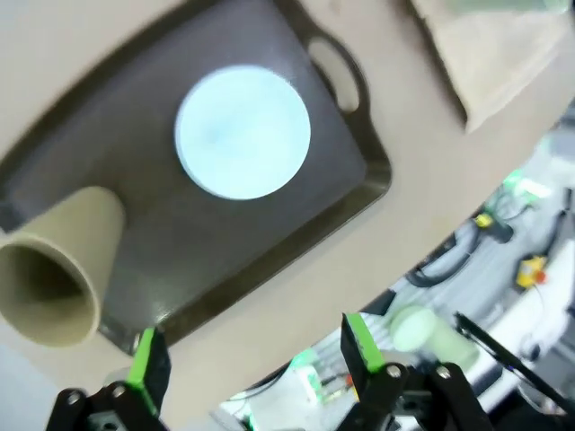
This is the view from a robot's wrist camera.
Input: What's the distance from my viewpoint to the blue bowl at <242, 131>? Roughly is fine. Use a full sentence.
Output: From where the picture was taken, the blue bowl at <242, 131> is about 267 millimeters away.
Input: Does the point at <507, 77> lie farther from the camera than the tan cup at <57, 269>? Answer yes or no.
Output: Yes.
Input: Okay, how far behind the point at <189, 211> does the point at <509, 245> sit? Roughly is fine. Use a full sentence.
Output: The front-to-back separation from the point at <189, 211> back to the point at <509, 245> is 406 millimeters.
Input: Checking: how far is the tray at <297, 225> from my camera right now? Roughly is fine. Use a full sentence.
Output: Relative to the camera, the tray at <297, 225> sits at a depth of 374 millimeters.
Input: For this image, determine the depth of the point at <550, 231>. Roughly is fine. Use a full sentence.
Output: The estimated depth of the point at <550, 231> from the camera is 791 millimeters.
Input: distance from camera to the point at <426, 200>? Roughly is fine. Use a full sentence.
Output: The point at <426, 200> appears at a camera distance of 418 millimeters.
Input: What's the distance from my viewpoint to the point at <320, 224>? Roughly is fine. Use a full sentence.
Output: Seen from the camera, the point at <320, 224> lies at a depth of 370 millimeters.
